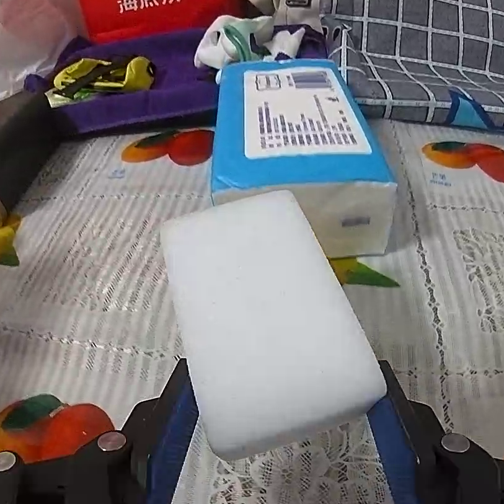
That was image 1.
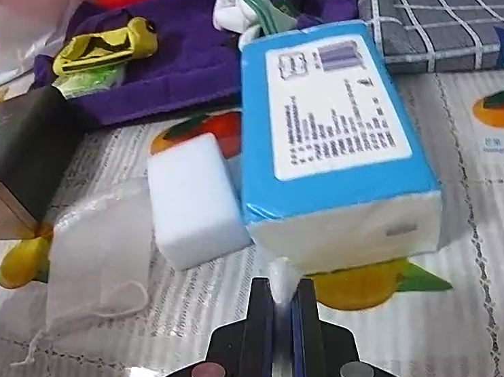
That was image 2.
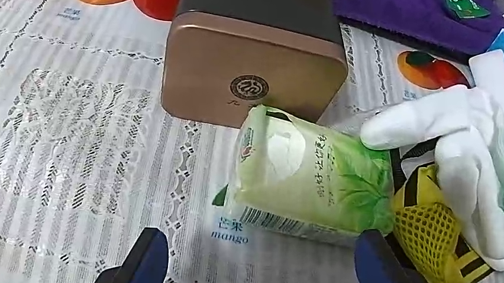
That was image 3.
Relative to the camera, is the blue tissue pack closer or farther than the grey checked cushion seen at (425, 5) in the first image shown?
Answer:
closer
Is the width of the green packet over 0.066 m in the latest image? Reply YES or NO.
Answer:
NO
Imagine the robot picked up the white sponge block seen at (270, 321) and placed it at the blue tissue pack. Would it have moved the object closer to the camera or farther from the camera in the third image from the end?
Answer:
farther
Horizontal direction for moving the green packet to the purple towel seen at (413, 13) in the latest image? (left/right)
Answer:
right
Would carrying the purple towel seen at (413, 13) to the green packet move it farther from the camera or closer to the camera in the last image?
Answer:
closer
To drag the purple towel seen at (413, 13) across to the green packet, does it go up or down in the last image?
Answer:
down
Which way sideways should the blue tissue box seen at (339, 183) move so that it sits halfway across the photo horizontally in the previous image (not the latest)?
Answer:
left
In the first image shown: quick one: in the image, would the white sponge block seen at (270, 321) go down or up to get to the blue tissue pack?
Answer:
up
